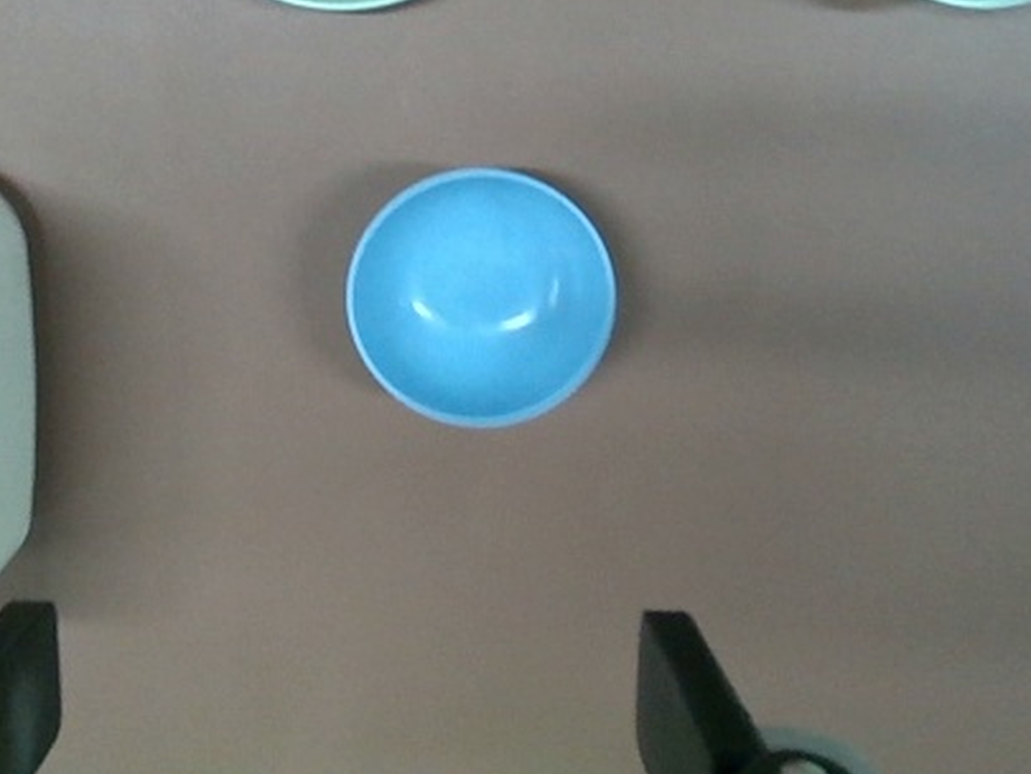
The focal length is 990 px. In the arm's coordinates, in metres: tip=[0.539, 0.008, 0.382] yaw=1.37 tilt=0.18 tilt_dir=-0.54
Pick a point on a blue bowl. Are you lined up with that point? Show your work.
Blue bowl: pixel (482, 278)
Where the gripper would land: (435, 229)
Error right in the picture ≈ 0.025 m
Error up in the picture ≈ -0.029 m
Picture right, in the arm's axes = (cos(yaw), sin(yaw)) = (cos(1.37), sin(1.37)) = (0.199, 0.980)
Picture up, in the arm's axes = (-sin(yaw), cos(yaw)) = (-0.980, 0.199)
Move = error right · picture right + error up · picture up = 0.025 · (0.199, 0.980) + (-0.029) · (-0.980, 0.199) = (0.033, 0.019) m
New position = tip + move = (0.539, 0.008) + (0.033, 0.019) = (0.572, 0.027) m
Distance to move = √(0.033² + 0.019²) = 0.038 m
Lined up (within 0.02 m)? 0.038 ≥ 0.02, so no
